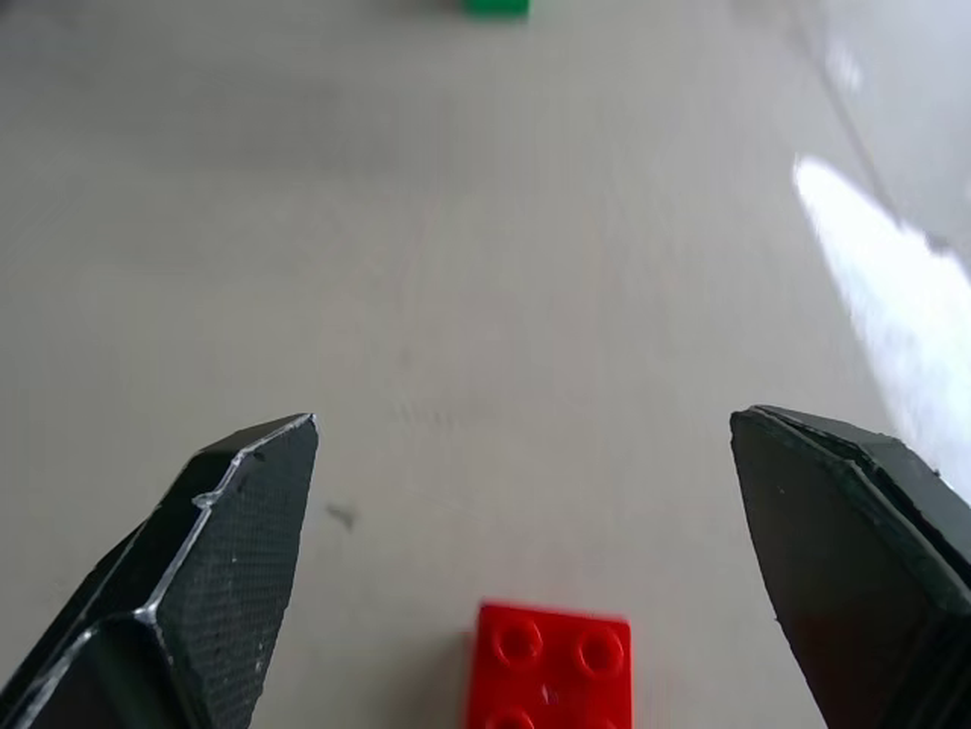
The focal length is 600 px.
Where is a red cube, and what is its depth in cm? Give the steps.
Pixel: (548, 667)
Edge pixels: (472, 665), (631, 665)
Apparent size = 631 - 472 = 159 px
Real size: about 3.1 cm
Distance = focal length * real size / apparent size = 600 * 3.1 / 159 = 11.7 cm
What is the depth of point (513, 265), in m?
0.210
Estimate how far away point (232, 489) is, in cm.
7.0
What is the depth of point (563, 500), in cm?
16.6
